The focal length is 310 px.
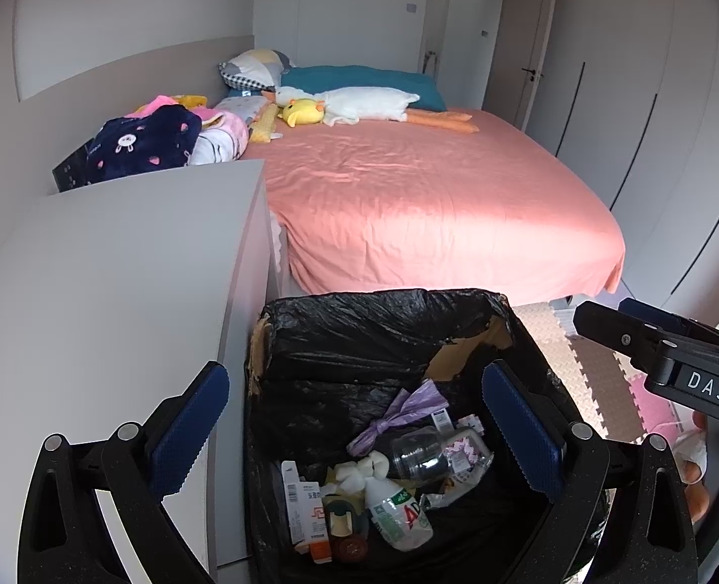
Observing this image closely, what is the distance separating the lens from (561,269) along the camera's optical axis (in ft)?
3.509

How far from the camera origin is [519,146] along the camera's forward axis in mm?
1423

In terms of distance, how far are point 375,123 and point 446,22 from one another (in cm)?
302.4

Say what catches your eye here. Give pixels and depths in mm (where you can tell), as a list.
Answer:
- pink sheet (422, 200): 926 mm
- clear plastic jar (420, 454)
- black bag (382, 302): 373 mm
- green label (400, 512): 335 mm
- knotted purple bag (402, 413): 448 mm
- patterned packet (468, 451): 396 mm

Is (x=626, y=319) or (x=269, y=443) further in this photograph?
(x=269, y=443)

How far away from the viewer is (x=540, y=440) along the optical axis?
0.066m

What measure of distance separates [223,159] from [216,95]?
39.63 inches

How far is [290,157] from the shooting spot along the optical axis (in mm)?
1045

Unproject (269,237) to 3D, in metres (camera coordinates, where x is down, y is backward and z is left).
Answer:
(-0.093, -0.519, 0.155)

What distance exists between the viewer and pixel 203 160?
2.143 feet

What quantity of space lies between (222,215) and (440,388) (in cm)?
42.9

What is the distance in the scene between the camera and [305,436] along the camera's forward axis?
0.391 m

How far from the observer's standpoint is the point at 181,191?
0.357 meters

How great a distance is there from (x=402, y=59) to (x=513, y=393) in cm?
315.8

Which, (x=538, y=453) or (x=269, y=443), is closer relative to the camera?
(x=538, y=453)

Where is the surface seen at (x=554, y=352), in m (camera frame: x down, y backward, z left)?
(0.257, -1.104, -0.809)

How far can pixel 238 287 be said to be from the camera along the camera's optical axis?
0.285 meters

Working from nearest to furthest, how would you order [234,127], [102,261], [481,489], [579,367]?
1. [102,261]
2. [481,489]
3. [234,127]
4. [579,367]
